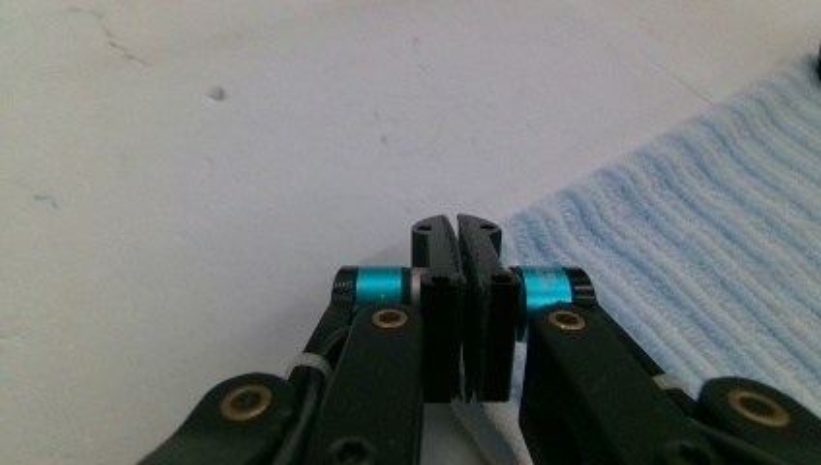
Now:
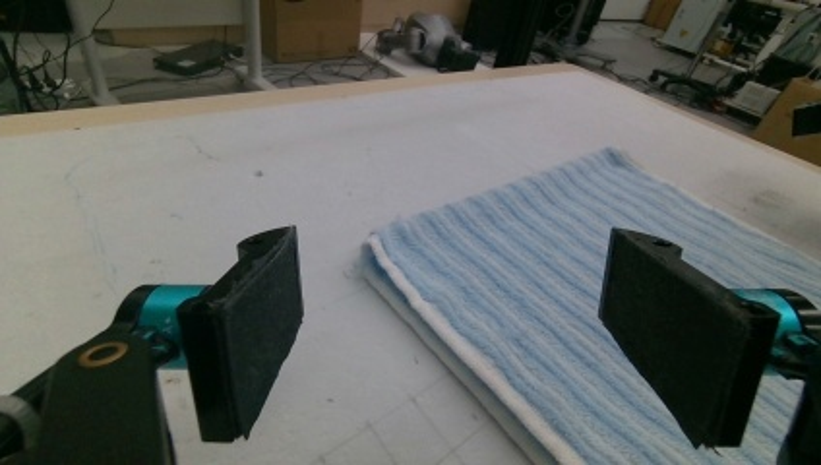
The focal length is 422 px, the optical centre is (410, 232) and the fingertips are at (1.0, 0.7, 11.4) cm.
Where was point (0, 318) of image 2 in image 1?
out of view
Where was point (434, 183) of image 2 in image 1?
[533, 118]
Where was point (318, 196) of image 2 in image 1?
[327, 145]
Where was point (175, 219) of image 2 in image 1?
[45, 208]
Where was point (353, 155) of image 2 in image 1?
[390, 56]
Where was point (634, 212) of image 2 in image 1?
out of view
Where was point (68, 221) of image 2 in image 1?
out of view
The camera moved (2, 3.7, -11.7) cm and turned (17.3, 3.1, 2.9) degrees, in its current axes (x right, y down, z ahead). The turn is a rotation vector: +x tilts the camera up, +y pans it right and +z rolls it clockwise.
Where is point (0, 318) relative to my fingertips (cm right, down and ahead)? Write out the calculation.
In image 1: out of view, so can't triangulate
Estimated depth: about 16.0 cm
Right of the camera: about -15.7 cm
Down from the camera: about 3.3 cm
From the fingertips = (right, down, depth) - fingertips = (-15.7, 3.3, 16.0) - (1.0, 0.7, 11.4) = (-16.7, 2.6, 4.6) cm
Would the fingertips close on that exact spot? no
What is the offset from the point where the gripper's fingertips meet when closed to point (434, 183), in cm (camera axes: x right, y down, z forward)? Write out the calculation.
In image 1: (533, 118)
Lens distortion: small
Corrected for the turn = (533, 118) rotated by (-17.3, -3.1, -2.9) degrees = (502, 244)
Shift in x = 502 - 434 = 68 px
Pixels from centre = 502 - 410 = 92 px
Depth = (focal length * move right - pixels from centre * move ahead) / shift = (422 * 2 - 92 * (-11.7)) / 68 = (844 - (-1076.4)) / 68 = 1920.4 / 68 = 28.2 cm
Right of the camera = (x - centre x) * depth / focal length = (434 - 410) * 28.2 / 422 = 1.6 cm
Down from the camera = (y - centre y) * depth / focal length = (183 - 232) * 28.2 / 422 = -3.3 cm
From the fingertips = (right, down, depth) - fingertips = (1.6, -3.3, 28.2) - (1.0, 0.7, 11.4) = (0.6, -4.0, 16.8) cm
Would the fingertips close on that exact spot? no
